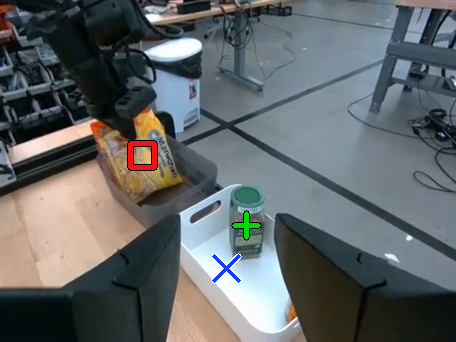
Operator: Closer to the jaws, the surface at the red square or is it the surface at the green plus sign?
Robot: surface at the green plus sign
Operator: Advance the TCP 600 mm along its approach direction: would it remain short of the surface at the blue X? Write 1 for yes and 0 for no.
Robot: 0
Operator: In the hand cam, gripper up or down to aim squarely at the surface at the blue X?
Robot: down
